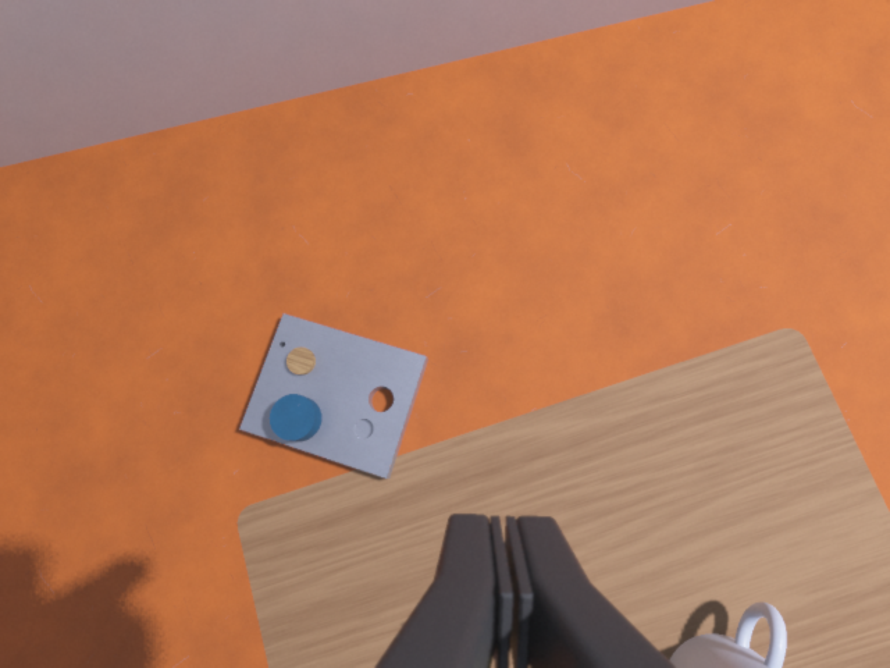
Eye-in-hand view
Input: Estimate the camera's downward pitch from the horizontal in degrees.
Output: 76 degrees
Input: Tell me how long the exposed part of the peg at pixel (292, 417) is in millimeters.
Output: 21 mm
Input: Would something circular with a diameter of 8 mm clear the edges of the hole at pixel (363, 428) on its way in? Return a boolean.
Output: true
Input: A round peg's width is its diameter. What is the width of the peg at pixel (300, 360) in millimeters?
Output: 25 mm
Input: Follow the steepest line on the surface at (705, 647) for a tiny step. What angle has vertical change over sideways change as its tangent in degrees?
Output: 90 degrees
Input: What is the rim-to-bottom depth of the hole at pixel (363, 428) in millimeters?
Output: 5 mm
